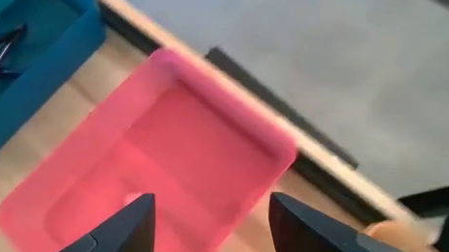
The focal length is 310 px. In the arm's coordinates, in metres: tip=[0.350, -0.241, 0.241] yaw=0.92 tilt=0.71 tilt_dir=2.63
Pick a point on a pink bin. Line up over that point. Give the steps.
Pink bin: at (171, 141)
Spot straight below the gripper: (223, 245)
Error right in the picture ≈ -0.059 m
Error up in the picture ≈ 0.120 m
Picture right, in the arm's axes = (cos(yaw), sin(yaw)) = (cos(0.92), sin(0.92)) = (0.606, 0.796)
Picture up, in the arm's axes = (-sin(yaw), cos(yaw)) = (-0.796, 0.606)
Move = error right * picture right + error up * picture up = -0.059 * (0.606, 0.796) + 0.120 * (-0.796, 0.606) = (-0.131, 0.026) m
Goal = tip + move = (0.350, -0.241) + (-0.131, 0.026) = (0.219, -0.215) m
Length of the move = sqrt((-0.131)^2 + 0.026^2) = 0.134 m
Already lined up (within 0.02 m)? 0.134 >= 0.02, so no
